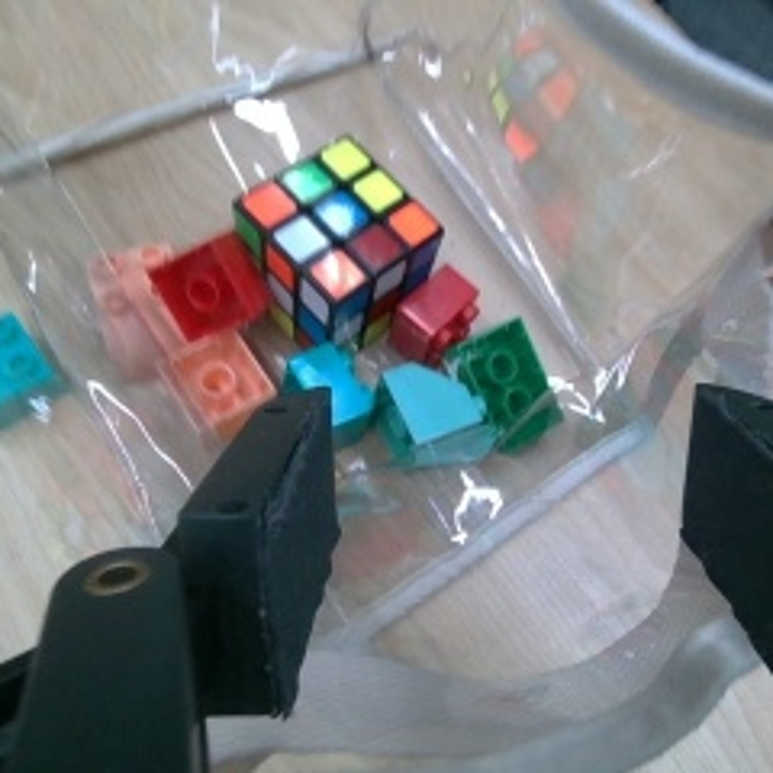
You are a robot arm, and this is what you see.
1. How wide is the teal block seen at x=436, y=429, so I know how far to open the claw?
around 1.5in
2. Along the viewing direction, how far away is the teal block seen at x=436, y=429?
around 10.2in
